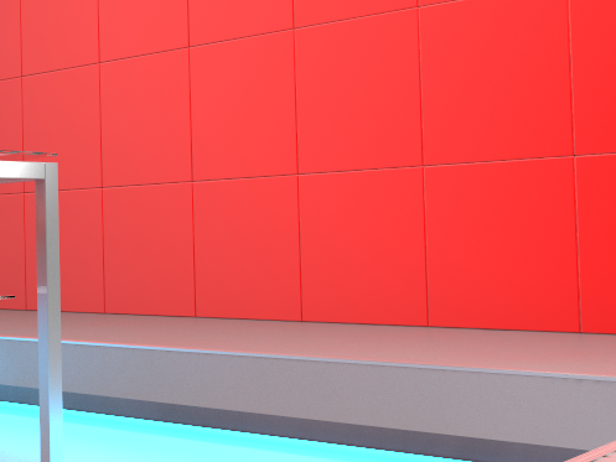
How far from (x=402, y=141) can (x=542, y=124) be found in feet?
1.58

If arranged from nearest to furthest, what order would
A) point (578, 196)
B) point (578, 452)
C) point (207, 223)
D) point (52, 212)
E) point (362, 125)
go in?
point (52, 212) < point (578, 452) < point (578, 196) < point (362, 125) < point (207, 223)

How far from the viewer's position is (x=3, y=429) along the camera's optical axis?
324cm

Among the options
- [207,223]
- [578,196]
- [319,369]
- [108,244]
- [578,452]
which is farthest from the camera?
[108,244]

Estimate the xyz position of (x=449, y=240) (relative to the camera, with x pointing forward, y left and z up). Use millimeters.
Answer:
(3376, -432, -30)

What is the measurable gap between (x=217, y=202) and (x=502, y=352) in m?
1.54

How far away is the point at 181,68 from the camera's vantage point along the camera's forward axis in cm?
407

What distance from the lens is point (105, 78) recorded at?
14.2ft

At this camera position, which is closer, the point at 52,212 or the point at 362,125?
the point at 52,212

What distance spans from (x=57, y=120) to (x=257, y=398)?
2.13 m

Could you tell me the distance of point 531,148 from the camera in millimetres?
3199

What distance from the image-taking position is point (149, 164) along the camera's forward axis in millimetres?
4186

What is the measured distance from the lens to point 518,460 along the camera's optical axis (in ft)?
8.47

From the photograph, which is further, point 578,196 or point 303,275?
point 303,275

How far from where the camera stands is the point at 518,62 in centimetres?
322

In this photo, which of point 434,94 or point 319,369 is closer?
point 319,369

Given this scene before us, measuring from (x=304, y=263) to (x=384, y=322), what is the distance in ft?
1.23

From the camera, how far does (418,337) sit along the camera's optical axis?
3.12 m

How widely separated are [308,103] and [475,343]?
1.16 m

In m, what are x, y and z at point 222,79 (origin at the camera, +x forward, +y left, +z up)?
(3.94, 0.31, 0.55)

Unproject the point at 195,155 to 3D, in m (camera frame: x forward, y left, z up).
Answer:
(4.04, 0.42, 0.28)

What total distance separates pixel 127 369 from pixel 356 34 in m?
1.32

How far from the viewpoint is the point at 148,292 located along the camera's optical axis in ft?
13.8
